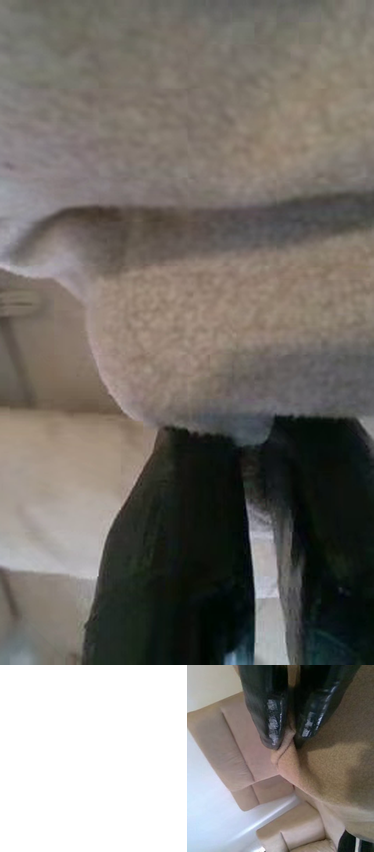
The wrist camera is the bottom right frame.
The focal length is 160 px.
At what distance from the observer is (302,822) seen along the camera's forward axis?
943 millimetres

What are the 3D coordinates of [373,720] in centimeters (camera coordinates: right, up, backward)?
(5.0, 2.0, -8.8)

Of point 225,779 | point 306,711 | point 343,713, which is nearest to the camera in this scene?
point 306,711

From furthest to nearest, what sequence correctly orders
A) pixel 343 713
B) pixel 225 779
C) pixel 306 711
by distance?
pixel 225 779 → pixel 343 713 → pixel 306 711

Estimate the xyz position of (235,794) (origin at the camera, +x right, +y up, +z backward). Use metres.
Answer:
(-0.283, -0.228, -0.986)

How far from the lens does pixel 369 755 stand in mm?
90

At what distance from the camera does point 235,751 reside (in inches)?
31.63

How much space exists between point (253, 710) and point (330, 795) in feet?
0.212

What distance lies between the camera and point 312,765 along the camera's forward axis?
9.6 centimetres

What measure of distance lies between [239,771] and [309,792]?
2.500 feet

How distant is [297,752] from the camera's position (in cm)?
9.6

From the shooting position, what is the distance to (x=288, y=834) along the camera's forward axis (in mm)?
934

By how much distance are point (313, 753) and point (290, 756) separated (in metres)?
0.015

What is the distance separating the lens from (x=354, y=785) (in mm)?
91

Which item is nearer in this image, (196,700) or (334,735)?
(334,735)

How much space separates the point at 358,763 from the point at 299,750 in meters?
0.034

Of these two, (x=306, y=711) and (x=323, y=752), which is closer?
(x=306, y=711)

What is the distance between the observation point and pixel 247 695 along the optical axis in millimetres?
59

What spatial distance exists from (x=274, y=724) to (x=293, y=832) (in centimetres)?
99.2

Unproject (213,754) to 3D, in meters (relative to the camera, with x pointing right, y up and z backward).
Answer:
(-0.346, 0.023, -0.790)

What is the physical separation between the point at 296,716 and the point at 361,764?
49 millimetres

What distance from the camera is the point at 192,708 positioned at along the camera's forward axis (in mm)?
855

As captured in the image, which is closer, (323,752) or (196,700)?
(323,752)
